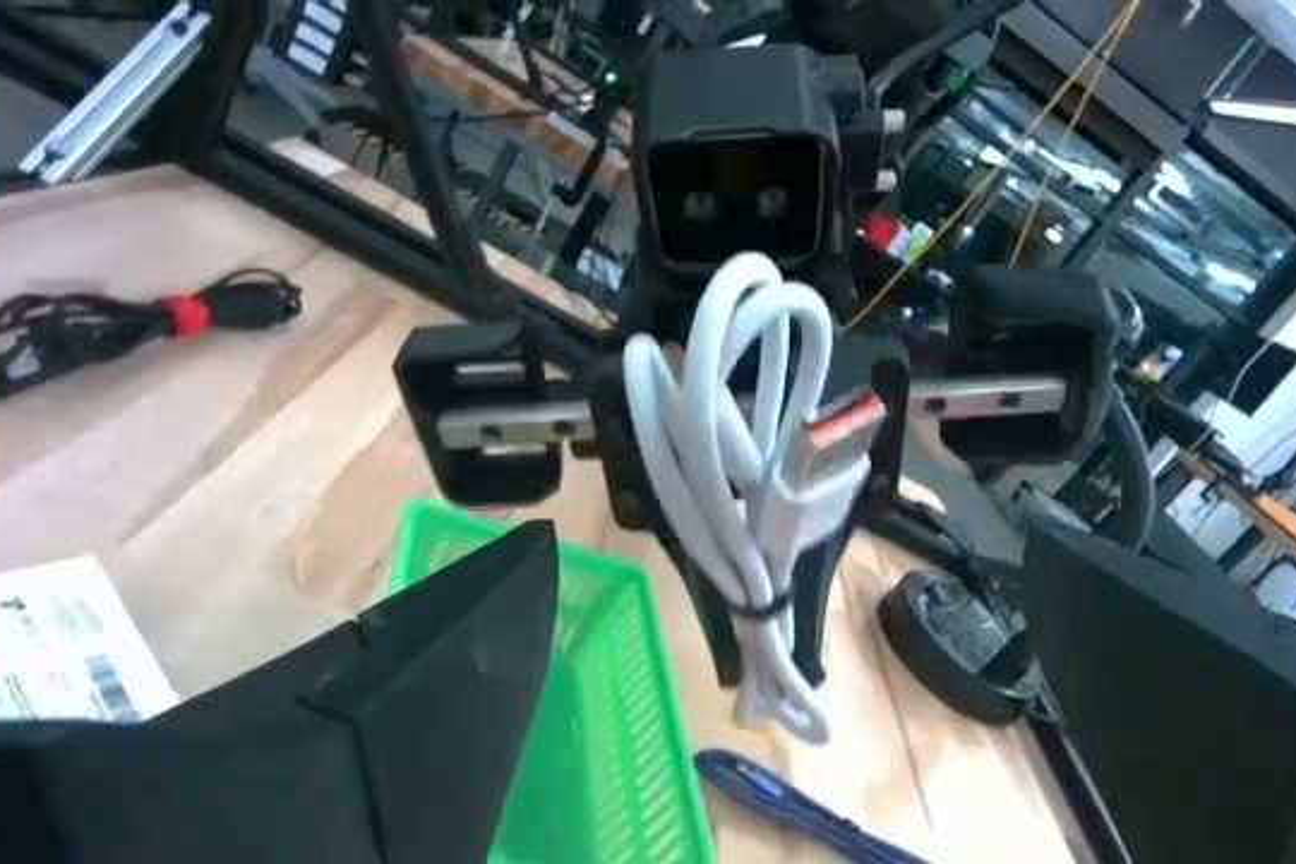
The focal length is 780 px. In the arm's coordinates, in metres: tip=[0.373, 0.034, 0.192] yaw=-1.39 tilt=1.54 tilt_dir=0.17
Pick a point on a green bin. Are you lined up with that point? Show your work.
Green bin: pixel (606, 805)
Going straight down, the gripper lands: below the image
Gap right in the image ≈ 0.040 m
Gap up in the image ≈ 0.127 m
Image right, in the arm's axes = (cos(yaw), sin(yaw)) = (cos(-1.39), sin(-1.39)) = (0.180, -0.984)
Image up, in the arm's axes = (-sin(yaw), cos(yaw)) = (0.984, 0.180)
Move = gap right × image right + gap up × image up = 0.040 × (0.180, -0.984) + 0.127 × (0.984, 0.180) = (0.132, -0.017) m
New position = tip + move = (0.373, 0.034) + (0.132, -0.017) = (0.505, 0.017) m
Distance to move = √(0.132² + (-0.017)²) = 0.133 m
Lined up (within 0.02 m)? 0.133 ≥ 0.02, so no
